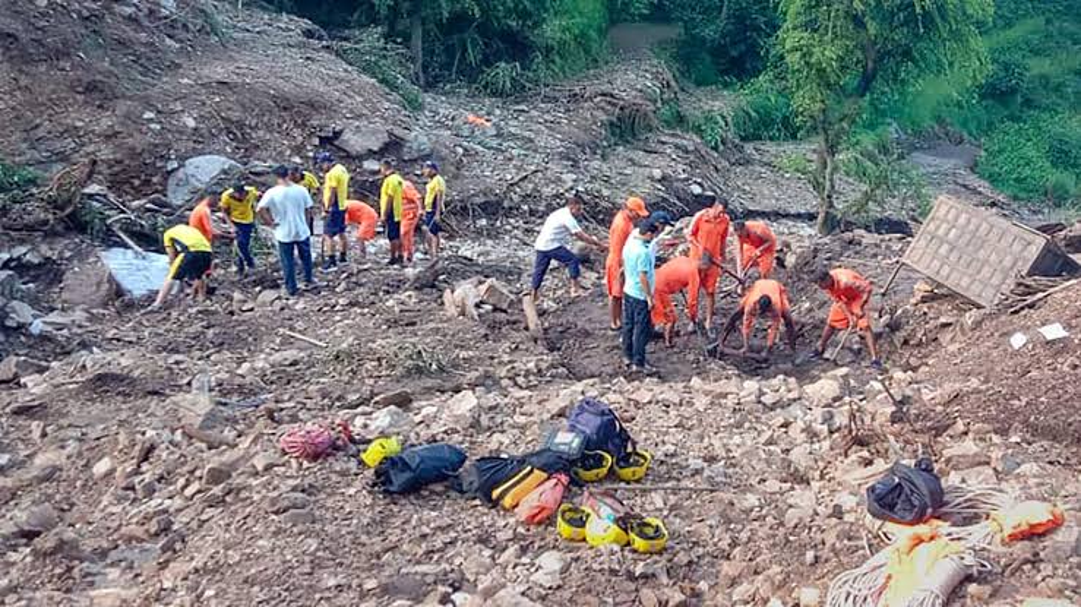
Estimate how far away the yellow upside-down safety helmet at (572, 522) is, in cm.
545.7
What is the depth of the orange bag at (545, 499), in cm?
562.1
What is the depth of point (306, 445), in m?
6.160
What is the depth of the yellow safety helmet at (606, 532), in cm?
532.8
